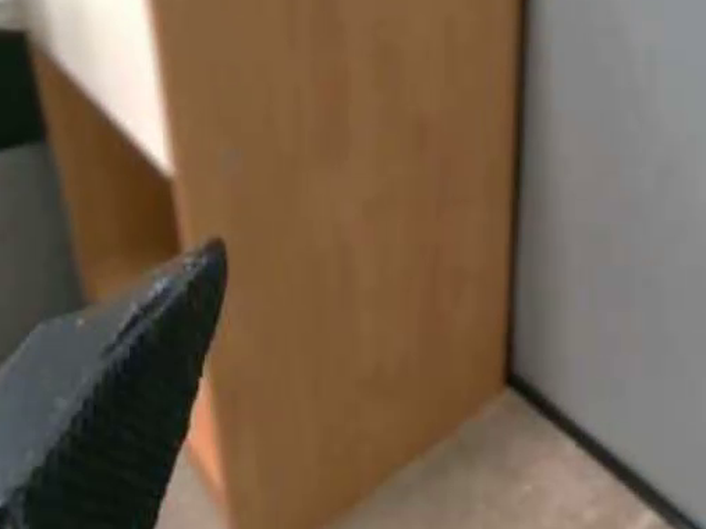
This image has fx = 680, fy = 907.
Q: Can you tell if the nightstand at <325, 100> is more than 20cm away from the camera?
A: yes
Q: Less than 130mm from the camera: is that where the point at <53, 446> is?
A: yes
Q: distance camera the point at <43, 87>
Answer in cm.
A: Around 76.4cm.
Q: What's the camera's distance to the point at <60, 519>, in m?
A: Looks like 0.079m.
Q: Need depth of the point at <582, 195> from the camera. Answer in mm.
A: Around 590mm.
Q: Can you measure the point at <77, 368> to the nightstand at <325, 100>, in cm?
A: Looks like 43.9cm.
